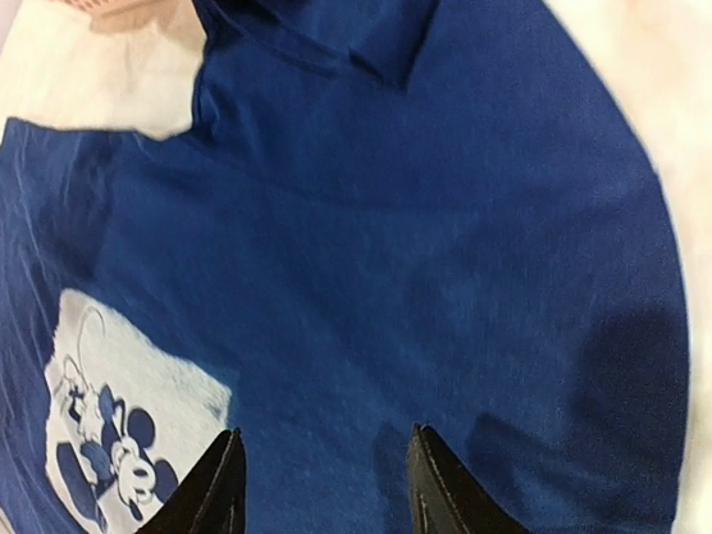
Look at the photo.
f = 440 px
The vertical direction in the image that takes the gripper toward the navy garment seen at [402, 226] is up.
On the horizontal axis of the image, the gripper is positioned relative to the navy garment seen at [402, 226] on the left.
